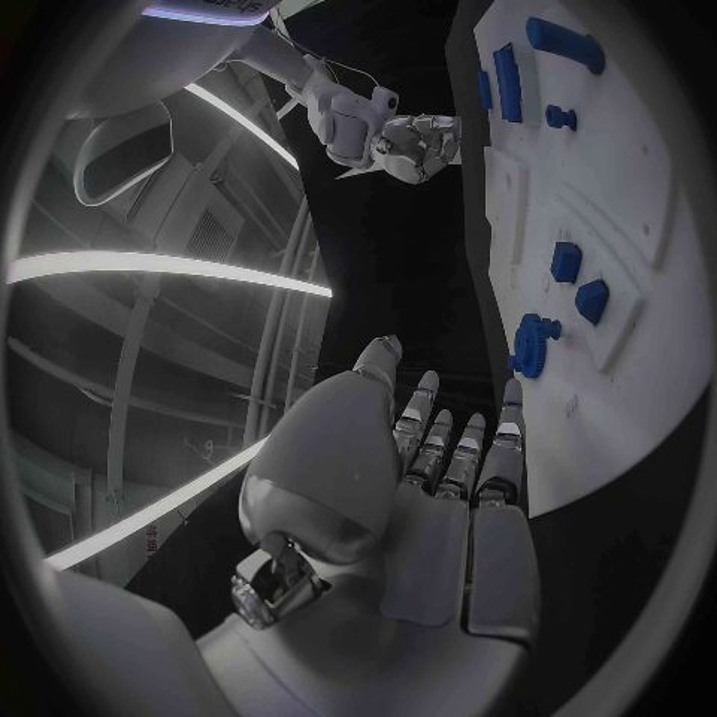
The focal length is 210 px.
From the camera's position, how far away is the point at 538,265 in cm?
14.2

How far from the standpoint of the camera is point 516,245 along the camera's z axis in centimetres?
17.7

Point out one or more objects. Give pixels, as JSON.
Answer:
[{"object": "board", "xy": [628, 299]}]
